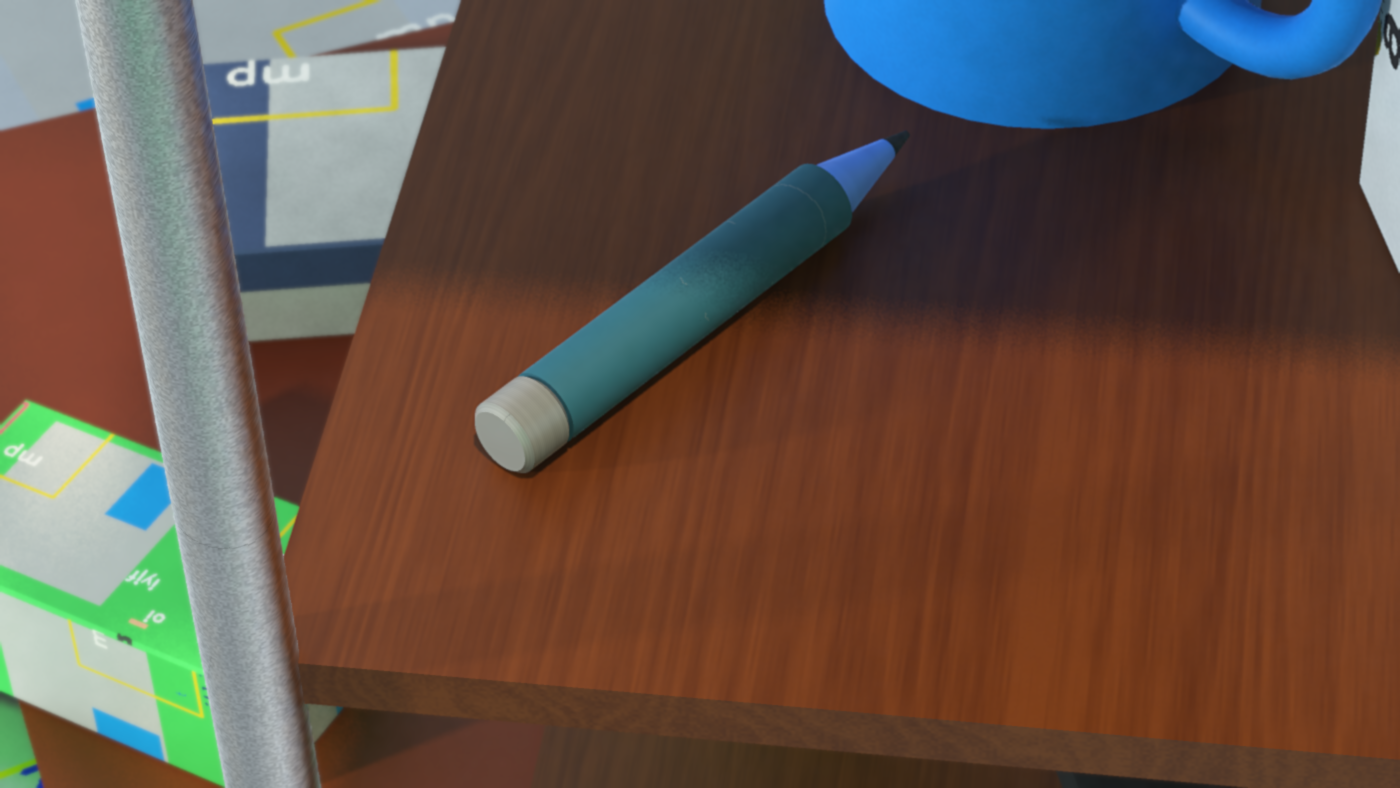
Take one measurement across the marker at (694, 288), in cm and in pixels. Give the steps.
Real span ≈ 1.2 cm
Opposite edges: (673, 260), (721, 322)
Apparent span = √((721 - 673)² + (322 - 260)²) = 78 px
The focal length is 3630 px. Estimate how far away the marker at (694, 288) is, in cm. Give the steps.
Distance = focal length · real span / apparent span = 3630 · 1.2 / 78 = 55.8 cm
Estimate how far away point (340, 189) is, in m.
0.869
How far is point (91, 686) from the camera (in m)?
0.773
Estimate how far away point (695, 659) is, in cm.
51.2
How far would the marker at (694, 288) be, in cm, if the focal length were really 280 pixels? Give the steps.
Distance = focal length · real span / apparent span = 280 · 1.2 / 78 = 4.3 cm
